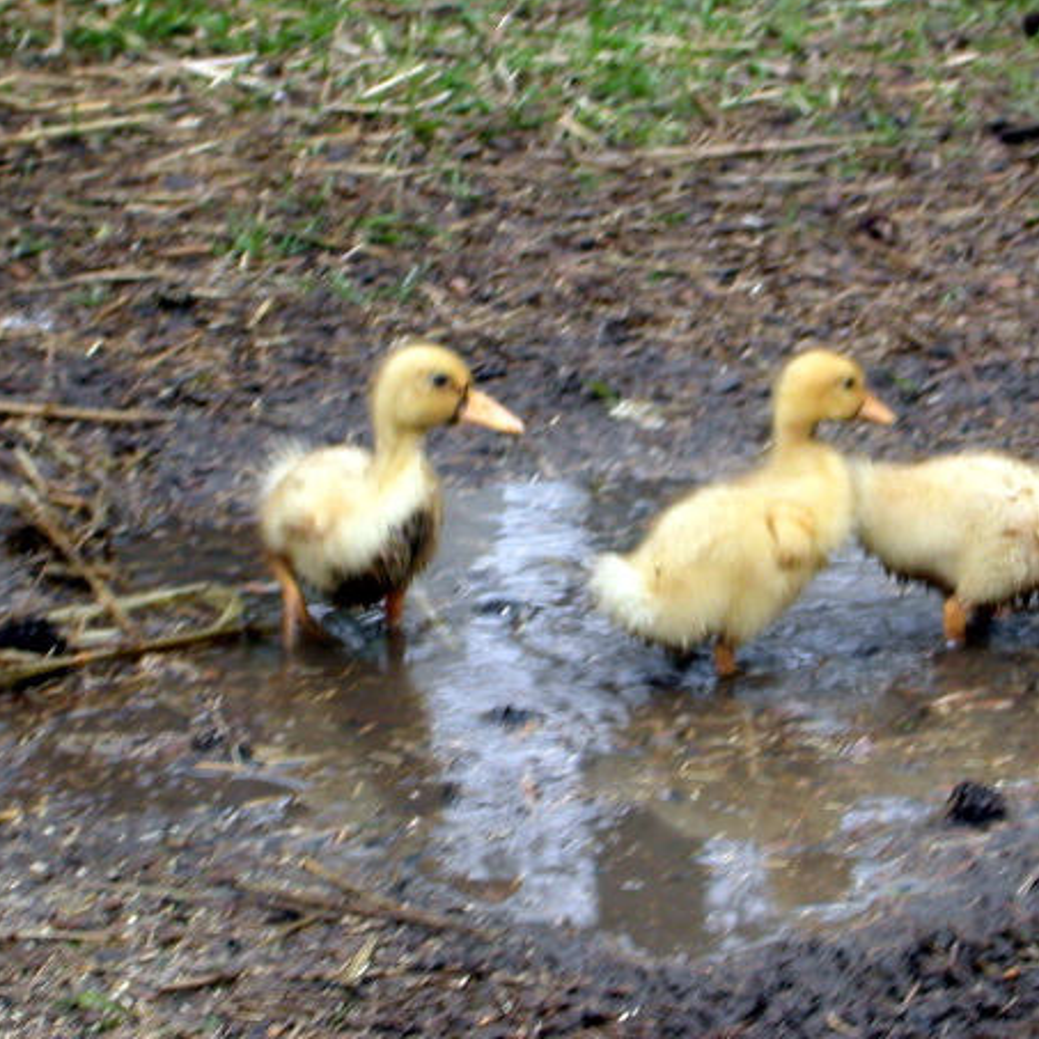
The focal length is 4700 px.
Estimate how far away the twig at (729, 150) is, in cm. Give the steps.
Edge pixels: (592, 162), (874, 140)
Physical size ≈ 22.9 cm
Size in the image = √((874 − 592)² + (162 − 140)²) = 283 px
Depth = focal length × physical size / size in the image = 4700 × 22.9 / 283 = 380.3 cm
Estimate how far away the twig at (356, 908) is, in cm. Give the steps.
Edge pixels: (237, 890), (466, 924)
Physical size ≈ 12.6 cm
Size in the image = √((466 − 237)² + (924 − 890)²) = 232 px
Depth = focal length × physical size / size in the image = 4700 × 12.6 / 232 = 255.3 cm
